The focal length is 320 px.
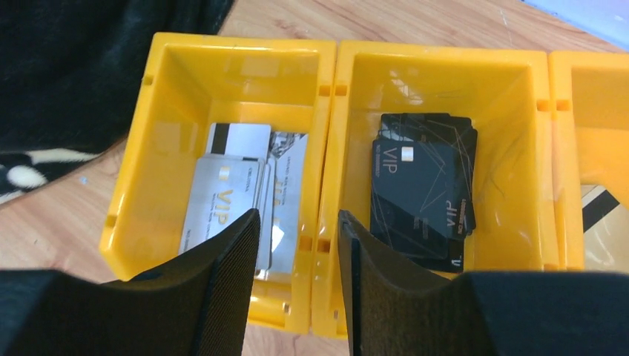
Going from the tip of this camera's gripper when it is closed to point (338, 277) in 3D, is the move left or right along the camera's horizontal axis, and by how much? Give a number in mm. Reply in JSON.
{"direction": "right", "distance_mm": 20}

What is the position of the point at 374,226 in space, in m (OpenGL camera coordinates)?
(0.045, -0.036, -0.229)

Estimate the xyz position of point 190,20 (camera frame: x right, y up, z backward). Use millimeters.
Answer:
(-100, 130, -264)

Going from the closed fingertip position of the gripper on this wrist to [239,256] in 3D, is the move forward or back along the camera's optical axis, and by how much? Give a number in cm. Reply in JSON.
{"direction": "back", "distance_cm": 4.7}

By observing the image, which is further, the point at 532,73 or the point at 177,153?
the point at 177,153

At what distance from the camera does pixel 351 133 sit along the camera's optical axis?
0.257 meters

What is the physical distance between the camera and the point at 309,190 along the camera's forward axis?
0.173 m

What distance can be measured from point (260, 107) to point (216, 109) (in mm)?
37

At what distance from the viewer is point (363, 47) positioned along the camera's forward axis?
0.622ft

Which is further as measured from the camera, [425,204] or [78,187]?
[78,187]

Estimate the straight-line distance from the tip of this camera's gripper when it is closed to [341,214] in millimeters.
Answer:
22

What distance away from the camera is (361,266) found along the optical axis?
85mm

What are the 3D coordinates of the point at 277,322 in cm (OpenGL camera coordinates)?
(-2.1, -9.1, -19.8)

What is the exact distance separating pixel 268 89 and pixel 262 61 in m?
0.037

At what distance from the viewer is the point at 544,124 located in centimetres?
17.0

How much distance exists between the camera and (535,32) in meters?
0.270

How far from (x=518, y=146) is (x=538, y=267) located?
0.069 m

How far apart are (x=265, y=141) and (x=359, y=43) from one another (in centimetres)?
10.5

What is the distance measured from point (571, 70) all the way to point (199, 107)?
24.6cm

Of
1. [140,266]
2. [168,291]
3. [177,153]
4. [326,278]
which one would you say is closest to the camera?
[168,291]

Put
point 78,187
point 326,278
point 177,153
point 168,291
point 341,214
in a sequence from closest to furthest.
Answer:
point 168,291, point 341,214, point 326,278, point 177,153, point 78,187

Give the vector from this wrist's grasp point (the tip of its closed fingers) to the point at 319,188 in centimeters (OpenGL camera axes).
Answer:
(1.0, 1.3, -2.4)

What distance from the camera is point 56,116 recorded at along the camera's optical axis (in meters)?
0.230

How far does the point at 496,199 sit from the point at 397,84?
99 millimetres

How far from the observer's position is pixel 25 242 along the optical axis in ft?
0.867

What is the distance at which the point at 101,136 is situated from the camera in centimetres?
25.8

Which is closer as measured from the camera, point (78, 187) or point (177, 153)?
point (177, 153)
